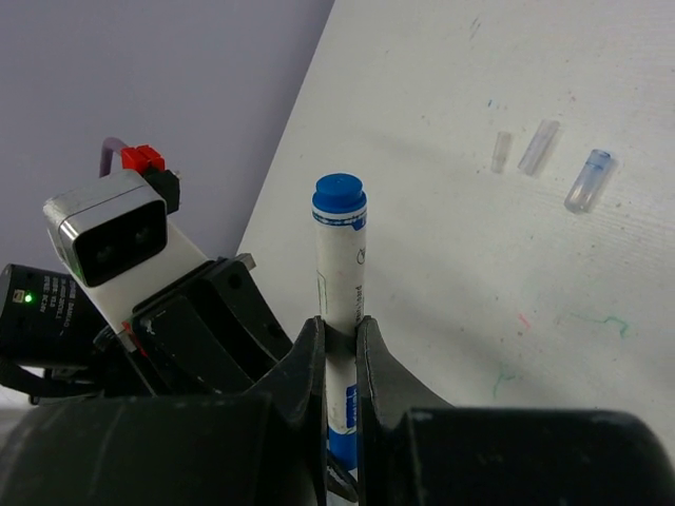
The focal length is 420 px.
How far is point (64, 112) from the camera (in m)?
0.529
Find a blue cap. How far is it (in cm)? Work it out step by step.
Location: (339, 195)
Endpoints: (314, 193), (364, 193)
Apparent size = 364 - 314 = 50 px
Real size ≈ 1.3 cm
Distance = focal length × real size / apparent size = 420 × 1.3 / 50 = 10.9 cm
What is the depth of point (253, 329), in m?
0.209
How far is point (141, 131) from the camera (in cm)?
58.5
